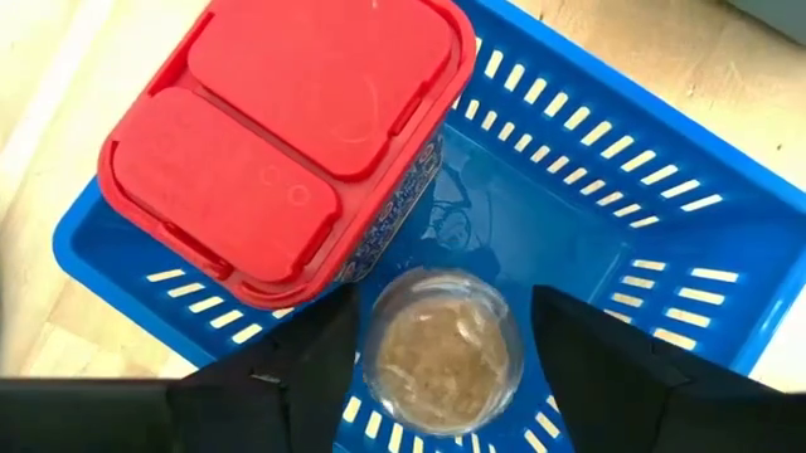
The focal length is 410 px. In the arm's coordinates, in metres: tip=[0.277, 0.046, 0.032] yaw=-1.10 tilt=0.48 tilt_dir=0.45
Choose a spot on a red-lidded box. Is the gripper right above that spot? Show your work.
Red-lidded box: at (270, 162)
Where the gripper would land: (444, 301)
Offset right in the image ≈ -0.033 m
Offset up in the image ≈ 0.025 m
Image right, in the arm's axes = (cos(yaw), sin(yaw)) = (cos(-1.10), sin(-1.10)) = (0.454, -0.891)
Image up, in the arm's axes = (-sin(yaw), cos(yaw)) = (0.891, 0.454)
Move = offset right · image right + offset up · image up = -0.033 · (0.454, -0.891) + 0.025 · (0.891, 0.454) = (0.007, 0.041) m
New position = tip + move = (0.277, 0.046) + (0.007, 0.041) = (0.284, 0.087) m
Length of the move = √(0.007² + 0.041²) = 0.042 m
Lined up (within 0.02 m)? 0.042 ≥ 0.02, so no
